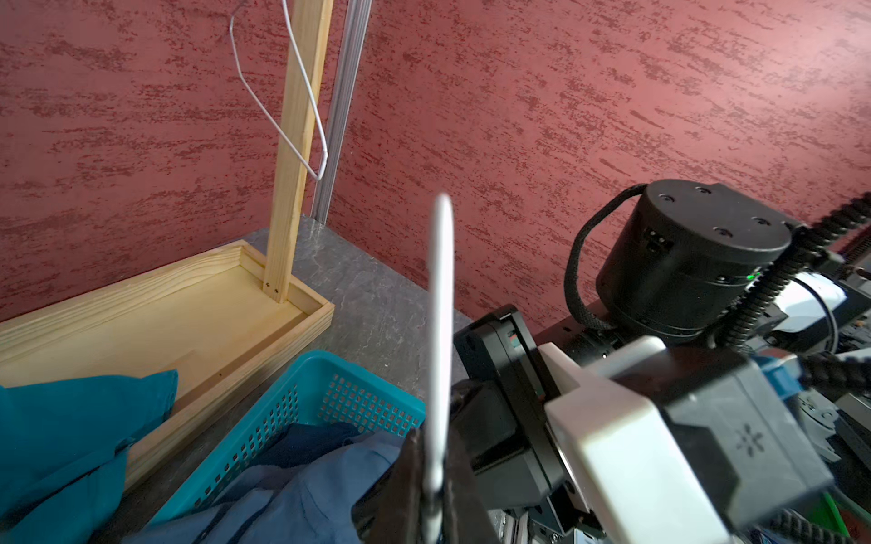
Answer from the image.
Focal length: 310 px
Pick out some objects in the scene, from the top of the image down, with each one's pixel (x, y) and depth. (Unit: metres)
- wooden tray stand: [227, 317]; 0.524 m
- turquoise plastic basket: [320, 387]; 0.435 m
- blue cloth garment: [300, 444]; 0.370 m
- blue cloth garment: [313, 502]; 0.251 m

